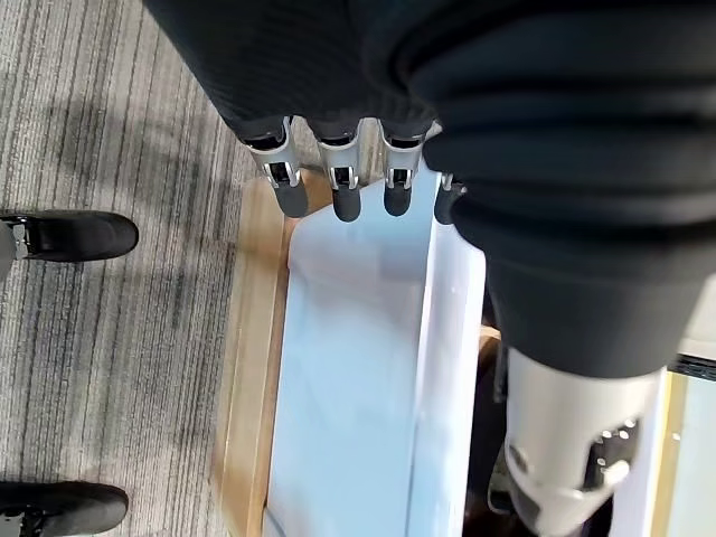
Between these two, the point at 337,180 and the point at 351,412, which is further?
the point at 351,412

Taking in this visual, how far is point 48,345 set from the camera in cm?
46.8

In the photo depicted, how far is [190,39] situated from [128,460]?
63.3cm

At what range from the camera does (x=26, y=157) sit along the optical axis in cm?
44.7

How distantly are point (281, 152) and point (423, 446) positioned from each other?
0.15 meters

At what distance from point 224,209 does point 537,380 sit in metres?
0.58

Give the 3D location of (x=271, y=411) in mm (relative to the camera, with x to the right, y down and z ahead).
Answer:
(-115, 150, 428)

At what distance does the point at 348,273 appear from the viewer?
0.30 m

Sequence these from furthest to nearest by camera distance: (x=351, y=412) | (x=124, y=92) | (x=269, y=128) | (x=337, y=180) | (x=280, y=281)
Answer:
1. (x=124, y=92)
2. (x=280, y=281)
3. (x=351, y=412)
4. (x=337, y=180)
5. (x=269, y=128)

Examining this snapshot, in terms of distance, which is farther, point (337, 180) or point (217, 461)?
point (217, 461)

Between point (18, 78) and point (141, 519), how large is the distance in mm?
635

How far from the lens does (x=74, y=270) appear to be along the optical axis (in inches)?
18.79

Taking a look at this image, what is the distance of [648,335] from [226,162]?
0.61 m

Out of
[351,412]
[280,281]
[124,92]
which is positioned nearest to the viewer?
[351,412]

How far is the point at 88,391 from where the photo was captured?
1.613 feet

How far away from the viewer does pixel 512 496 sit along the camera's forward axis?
0.271 feet

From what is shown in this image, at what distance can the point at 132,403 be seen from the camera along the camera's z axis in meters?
0.52

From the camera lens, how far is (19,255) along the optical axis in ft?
1.33

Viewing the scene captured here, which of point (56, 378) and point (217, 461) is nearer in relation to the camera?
point (56, 378)

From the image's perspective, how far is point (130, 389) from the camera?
1.696ft

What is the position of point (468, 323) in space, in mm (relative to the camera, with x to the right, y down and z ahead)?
(51, 18, 174)

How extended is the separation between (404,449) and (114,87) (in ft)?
1.96

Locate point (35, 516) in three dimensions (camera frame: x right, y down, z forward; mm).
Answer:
(-407, 281, 423)
